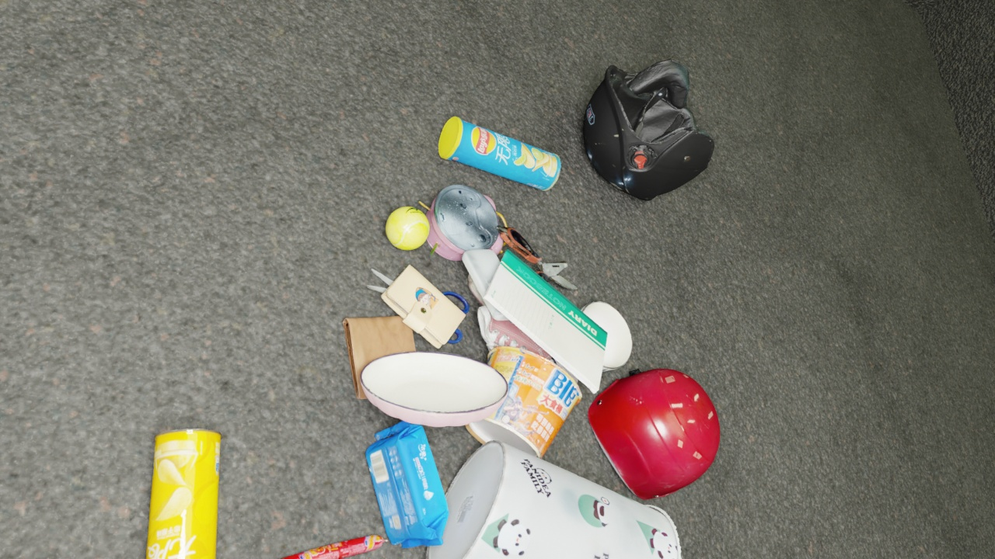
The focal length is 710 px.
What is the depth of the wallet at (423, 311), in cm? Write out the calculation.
Edges: (393, 281), (453, 334)
Physical size across the view ≈ 11.7 cm
Size in pixels = √((453 - 393)² + (334 - 281)²) = 80 px
Depth = focal length · physical size / size in pixels = 710 · 11.7 / 80 = 103.8 cm
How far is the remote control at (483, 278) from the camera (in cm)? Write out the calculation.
Edges: (486, 249), (495, 320)
Physical size across the view ≈ 10.5 cm
Size in pixels = √((495 - 486)² + (320 - 249)²) = 72 px
Depth = focal length · physical size / size in pixels = 710 · 10.5 / 72 = 103.5 cm
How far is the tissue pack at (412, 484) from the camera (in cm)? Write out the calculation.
Edges: (395, 424), (427, 546)
Physical size across the view ≈ 16.0 cm
Size in pixels = √((427 - 395)² + (546 - 424)²) = 126 px
Depth = focal length · physical size / size in pixels = 710 · 16.0 / 126 = 90.2 cm
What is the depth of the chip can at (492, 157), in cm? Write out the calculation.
Edges: (440, 134), (559, 173)
Physical size across the view ≈ 21.6 cm
Size in pixels = √((559 - 440)² + (173 - 134)²) = 125 px
Depth = focal length · physical size / size in pixels = 710 · 21.6 / 125 = 122.7 cm
